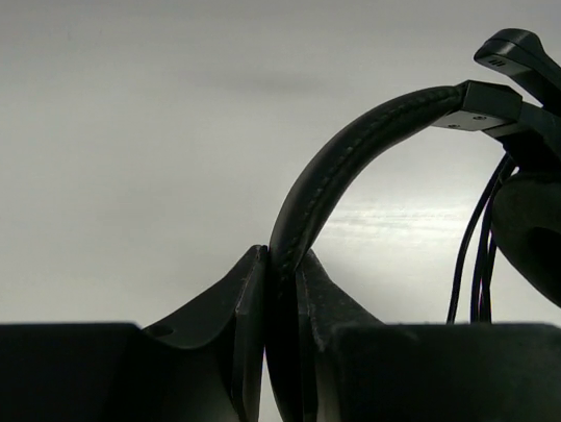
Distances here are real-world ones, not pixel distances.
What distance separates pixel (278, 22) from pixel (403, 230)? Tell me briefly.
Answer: Somewhere around 249 mm.
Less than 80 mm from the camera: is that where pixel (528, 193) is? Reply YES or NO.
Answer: NO
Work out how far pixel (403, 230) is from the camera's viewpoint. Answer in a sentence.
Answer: It's 377 mm away.
